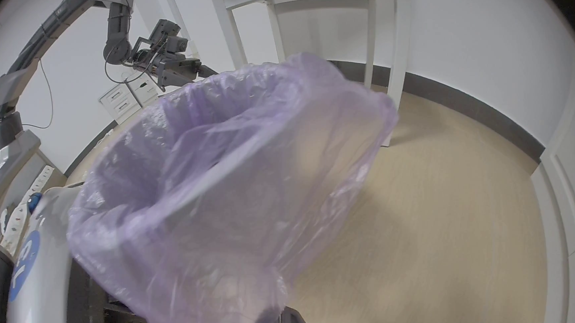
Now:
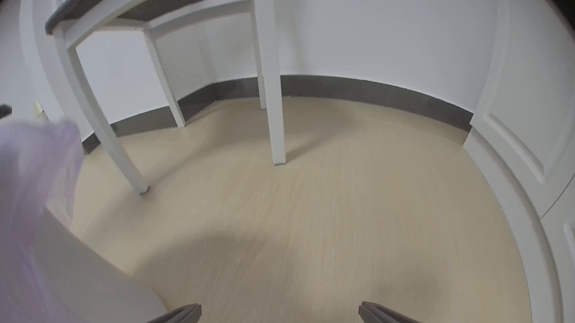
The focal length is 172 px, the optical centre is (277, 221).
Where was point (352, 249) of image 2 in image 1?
[429, 219]
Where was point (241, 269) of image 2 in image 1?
[354, 210]
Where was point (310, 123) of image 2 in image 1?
[408, 118]
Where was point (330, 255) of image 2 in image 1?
[415, 217]
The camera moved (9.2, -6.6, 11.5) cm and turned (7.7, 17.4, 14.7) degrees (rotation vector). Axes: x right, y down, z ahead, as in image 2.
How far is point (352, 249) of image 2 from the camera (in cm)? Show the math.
Same point in image 1: (429, 219)
Lens distortion: too large to triangulate
Depth by eye ≈ 22.7 cm
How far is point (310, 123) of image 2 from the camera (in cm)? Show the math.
Same point in image 1: (408, 118)
Lens distortion: too large to triangulate
Depth by eye ≈ 46.1 cm
